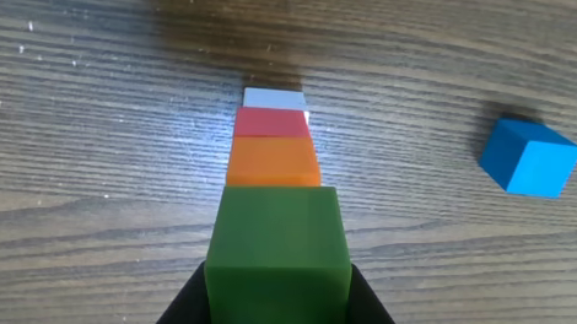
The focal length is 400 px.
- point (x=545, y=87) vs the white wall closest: no white wall in view
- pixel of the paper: not in this picture
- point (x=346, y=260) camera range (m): 0.079
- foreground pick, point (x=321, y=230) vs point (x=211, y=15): point (x=321, y=230)
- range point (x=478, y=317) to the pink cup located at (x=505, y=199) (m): not found
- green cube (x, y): (x=276, y=242)
